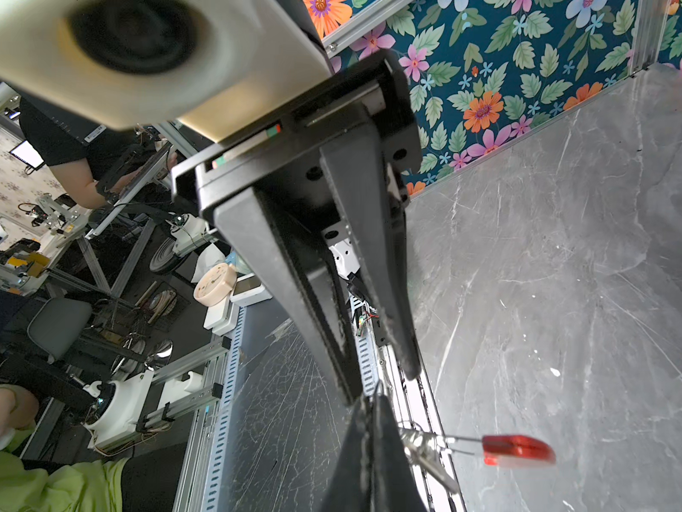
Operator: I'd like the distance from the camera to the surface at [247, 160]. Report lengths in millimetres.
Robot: I'd say 110 mm.
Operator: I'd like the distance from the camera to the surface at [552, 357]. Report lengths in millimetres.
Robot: I'd say 412 mm.
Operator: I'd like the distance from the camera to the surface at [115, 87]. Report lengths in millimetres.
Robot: I'd say 56 mm.
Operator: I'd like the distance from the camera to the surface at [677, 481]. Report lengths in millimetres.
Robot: I'd say 289 mm.
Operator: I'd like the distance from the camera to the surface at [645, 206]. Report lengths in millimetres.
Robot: I'd say 441 mm.
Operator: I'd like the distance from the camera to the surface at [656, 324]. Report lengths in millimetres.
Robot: I'd say 361 mm.
